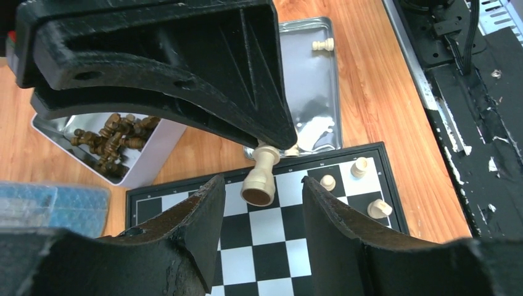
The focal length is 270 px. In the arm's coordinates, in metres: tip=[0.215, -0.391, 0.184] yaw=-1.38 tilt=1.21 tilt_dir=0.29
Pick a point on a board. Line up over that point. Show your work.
Board: at (262, 256)
Where the gripper would land: (263, 181)
Offset right in the picture ≈ -0.042 m
Offset up in the picture ≈ -0.050 m
Picture right, in the arm's axes = (cos(yaw), sin(yaw)) = (cos(-1.38), sin(-1.38)) = (0.190, -0.982)
Picture up, in the arm's axes = (-sin(yaw), cos(yaw)) = (0.982, 0.190)
Move = offset right × picture right + offset up × picture up = -0.042 × (0.190, -0.982) + (-0.050) × (0.982, 0.190) = (-0.057, 0.032) m
Target = tip + move = (0.215, -0.391) + (-0.057, 0.032) = (0.158, -0.359) m
Length of the move = √((-0.057)² + 0.032²) = 0.065 m
Lined up to begin with (within 0.02 m)? 0.065 ≥ 0.02, so no
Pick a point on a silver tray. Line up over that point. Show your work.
Silver tray: at (309, 66)
Where the gripper would land: (263, 181)
Offset right in the picture ≈ 0.015 m
Offset up in the picture ≈ 0.184 m
Picture right, in the arm's axes = (cos(yaw), sin(yaw)) = (cos(-1.38), sin(-1.38)) = (0.190, -0.982)
Picture up, in the arm's axes = (-sin(yaw), cos(yaw)) = (0.982, 0.190)
Move = offset right × picture right + offset up × picture up = 0.015 × (0.190, -0.982) + 0.184 × (0.982, 0.190) = (0.184, 0.020) m
Target = tip + move = (0.215, -0.391) + (0.184, 0.020) = (0.399, -0.371) m
Length of the move = √(0.184² + 0.020²) = 0.185 m
Lined up to begin with (within 0.02 m)? 0.185 ≥ 0.02, so no
